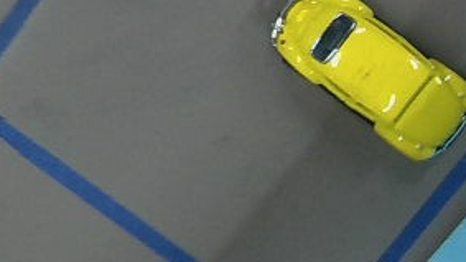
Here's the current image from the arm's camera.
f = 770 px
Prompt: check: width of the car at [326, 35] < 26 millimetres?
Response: Nope

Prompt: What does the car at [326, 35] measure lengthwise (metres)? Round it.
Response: About 0.11 metres

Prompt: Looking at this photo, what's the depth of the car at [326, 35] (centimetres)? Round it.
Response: About 37 centimetres

